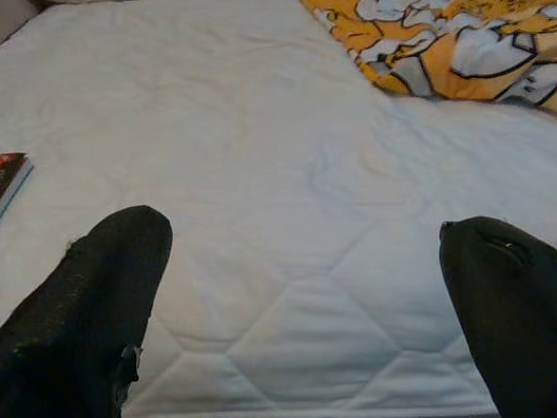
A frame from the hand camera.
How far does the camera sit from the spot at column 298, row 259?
16.7 in.

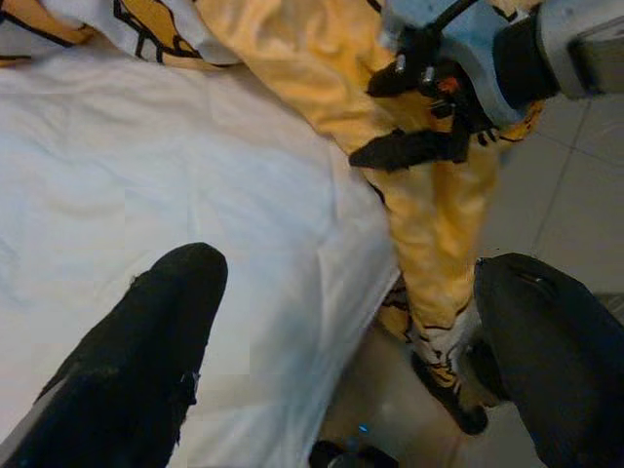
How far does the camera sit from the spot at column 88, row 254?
11.6 in.

